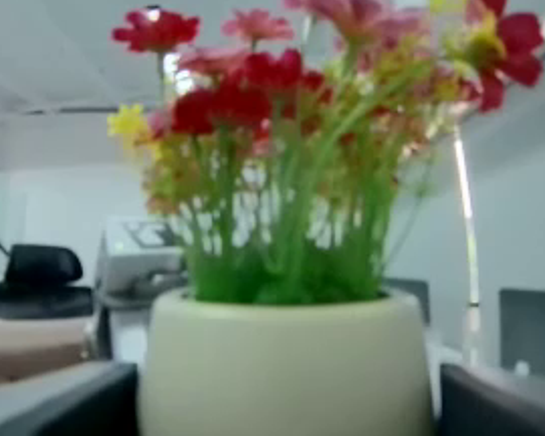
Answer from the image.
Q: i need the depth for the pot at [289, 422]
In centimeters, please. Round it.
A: Approx. 5 centimeters.
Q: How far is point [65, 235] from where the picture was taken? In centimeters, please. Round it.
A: Approx. 397 centimeters.
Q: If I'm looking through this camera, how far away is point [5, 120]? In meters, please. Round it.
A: Approx. 4.12 meters.
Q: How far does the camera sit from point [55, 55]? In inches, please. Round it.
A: Approx. 112 inches.
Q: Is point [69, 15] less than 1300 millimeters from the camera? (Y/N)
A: N.
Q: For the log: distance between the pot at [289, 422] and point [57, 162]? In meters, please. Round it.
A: Approx. 5.37 meters.
